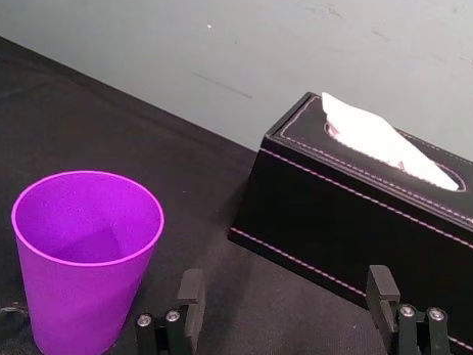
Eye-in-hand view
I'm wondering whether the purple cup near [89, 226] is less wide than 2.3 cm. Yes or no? no
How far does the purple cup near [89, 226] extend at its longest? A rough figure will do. 9 cm
